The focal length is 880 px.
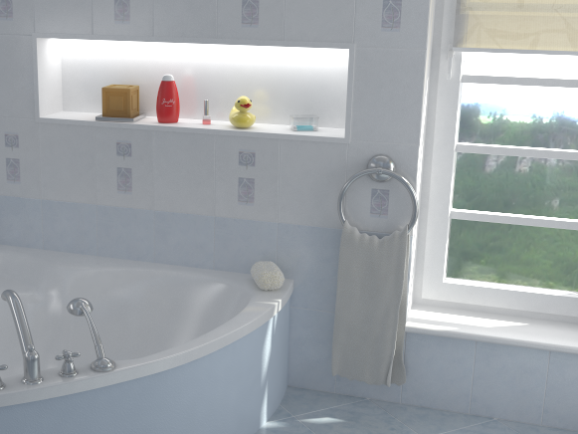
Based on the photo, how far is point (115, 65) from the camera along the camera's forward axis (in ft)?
11.7

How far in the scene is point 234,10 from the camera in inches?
126

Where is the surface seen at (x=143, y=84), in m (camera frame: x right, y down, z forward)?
(-0.59, -0.54, 3.56)

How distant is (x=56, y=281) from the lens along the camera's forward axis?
3421 mm

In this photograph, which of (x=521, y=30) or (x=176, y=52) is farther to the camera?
(x=176, y=52)

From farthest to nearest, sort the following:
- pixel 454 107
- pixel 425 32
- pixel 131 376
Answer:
1. pixel 454 107
2. pixel 425 32
3. pixel 131 376

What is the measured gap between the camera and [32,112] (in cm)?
350

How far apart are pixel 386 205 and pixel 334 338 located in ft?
1.78

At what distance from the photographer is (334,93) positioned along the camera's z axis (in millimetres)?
3383

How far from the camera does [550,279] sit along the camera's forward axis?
3.37 meters

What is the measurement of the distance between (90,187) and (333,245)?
1014 millimetres

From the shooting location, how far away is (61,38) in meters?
3.39

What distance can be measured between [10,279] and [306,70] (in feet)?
4.80

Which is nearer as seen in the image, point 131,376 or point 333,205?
point 131,376

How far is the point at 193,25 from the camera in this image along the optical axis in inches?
128

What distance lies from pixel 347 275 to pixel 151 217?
0.82 meters

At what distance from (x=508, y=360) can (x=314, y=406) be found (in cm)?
73

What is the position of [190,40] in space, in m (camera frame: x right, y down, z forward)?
(-0.37, -0.66, 3.26)

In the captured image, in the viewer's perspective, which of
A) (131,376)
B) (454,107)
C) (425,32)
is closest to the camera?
(131,376)

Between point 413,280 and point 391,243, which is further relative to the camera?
point 413,280

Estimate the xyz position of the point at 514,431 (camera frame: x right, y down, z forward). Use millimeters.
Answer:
(807, 771, 3253)

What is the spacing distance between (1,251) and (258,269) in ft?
3.73

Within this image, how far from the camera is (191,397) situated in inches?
109
